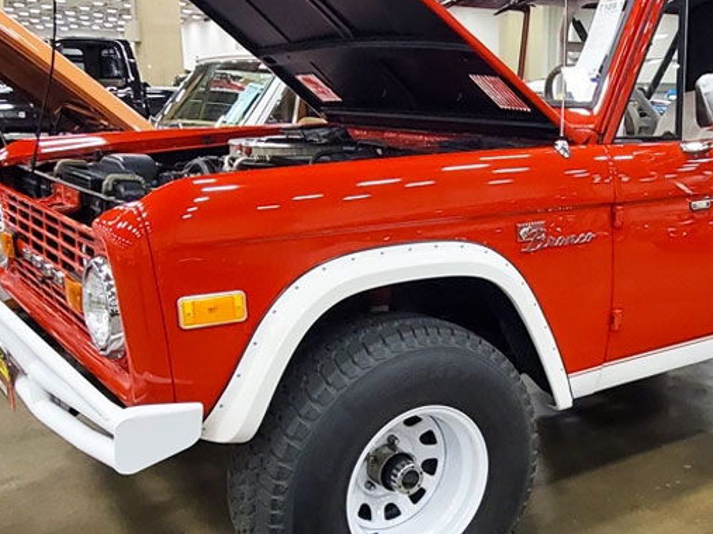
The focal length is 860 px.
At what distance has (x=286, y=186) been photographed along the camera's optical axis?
6.66ft

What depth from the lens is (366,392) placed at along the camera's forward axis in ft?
7.02

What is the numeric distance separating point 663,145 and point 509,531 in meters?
1.24

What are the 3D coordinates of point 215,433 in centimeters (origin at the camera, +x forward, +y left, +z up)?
(204, 33, -39)

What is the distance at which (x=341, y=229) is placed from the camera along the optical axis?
81.6 inches

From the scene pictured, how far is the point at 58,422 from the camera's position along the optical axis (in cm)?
220

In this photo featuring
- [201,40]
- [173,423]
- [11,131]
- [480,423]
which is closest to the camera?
[173,423]

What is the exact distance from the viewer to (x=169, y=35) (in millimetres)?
17678

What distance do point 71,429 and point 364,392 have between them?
2.32 ft

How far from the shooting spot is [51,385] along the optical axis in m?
2.17

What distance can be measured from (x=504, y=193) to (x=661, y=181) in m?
0.59

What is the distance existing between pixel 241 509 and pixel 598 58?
5.38 feet

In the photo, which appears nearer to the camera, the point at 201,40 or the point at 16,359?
the point at 16,359

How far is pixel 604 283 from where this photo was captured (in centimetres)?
248

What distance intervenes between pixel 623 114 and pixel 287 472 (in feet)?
4.82

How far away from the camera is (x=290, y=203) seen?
202cm

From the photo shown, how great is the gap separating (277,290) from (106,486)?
65.6 inches

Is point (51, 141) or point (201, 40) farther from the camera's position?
point (201, 40)

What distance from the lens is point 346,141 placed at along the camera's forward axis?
3.36 meters

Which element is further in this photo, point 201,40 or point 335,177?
point 201,40

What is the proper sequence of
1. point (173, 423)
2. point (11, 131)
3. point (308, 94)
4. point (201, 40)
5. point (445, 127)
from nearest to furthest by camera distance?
point (173, 423) < point (445, 127) < point (308, 94) < point (11, 131) < point (201, 40)

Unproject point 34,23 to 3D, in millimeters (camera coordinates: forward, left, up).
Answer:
(43589, 15270, 11620)

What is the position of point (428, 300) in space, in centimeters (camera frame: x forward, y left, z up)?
(259, -22, -10)
